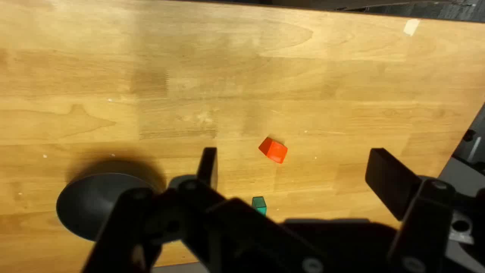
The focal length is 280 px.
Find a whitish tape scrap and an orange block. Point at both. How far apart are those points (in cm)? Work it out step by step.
Whitish tape scrap: pixel (413, 22), depth ≈ 45.8 cm
Orange block: pixel (273, 149), depth ≈ 52.5 cm
Gap across the image ≈ 30.8 cm
Depth gap = 52.5 - 45.8 = 6.7 cm
Straight-line distance = √(gap across the image² + depth gap²) = √(30.8² + 6.7²) = 31.5 cm
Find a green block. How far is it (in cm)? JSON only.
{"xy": [260, 201], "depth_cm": 61.9}
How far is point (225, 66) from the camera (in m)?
0.438
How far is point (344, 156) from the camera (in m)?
0.599
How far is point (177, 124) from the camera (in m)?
0.477
